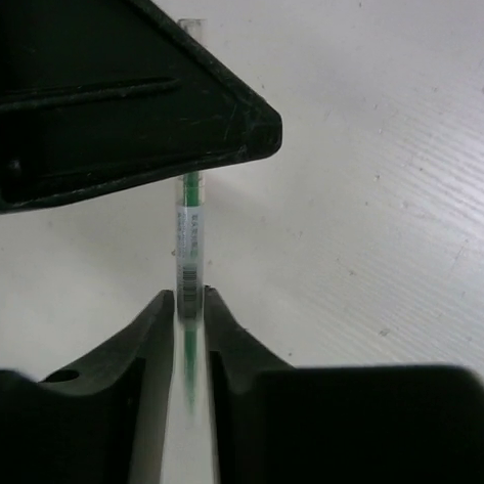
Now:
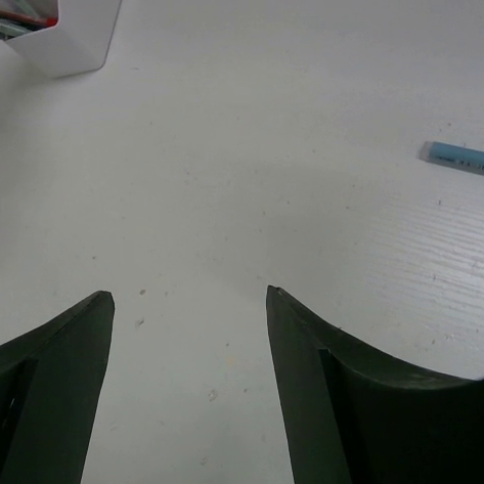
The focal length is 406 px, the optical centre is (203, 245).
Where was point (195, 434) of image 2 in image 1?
hidden
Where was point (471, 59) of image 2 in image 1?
out of view
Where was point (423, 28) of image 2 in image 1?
out of view
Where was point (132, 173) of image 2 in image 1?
hidden
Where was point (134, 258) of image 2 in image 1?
[167, 196]
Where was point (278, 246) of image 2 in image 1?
[394, 229]
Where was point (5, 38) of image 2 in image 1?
out of view
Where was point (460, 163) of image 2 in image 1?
out of view
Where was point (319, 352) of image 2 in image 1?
on the gripper
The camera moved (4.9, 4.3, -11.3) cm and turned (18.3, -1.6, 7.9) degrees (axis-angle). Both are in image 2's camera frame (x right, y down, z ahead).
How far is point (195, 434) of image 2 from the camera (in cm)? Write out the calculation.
Match in image 1: hidden, so can't triangulate
Depth ~ 30.0 cm
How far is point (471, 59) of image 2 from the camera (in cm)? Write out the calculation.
Match in image 1: out of view, so can't triangulate
Depth ~ 28.8 cm
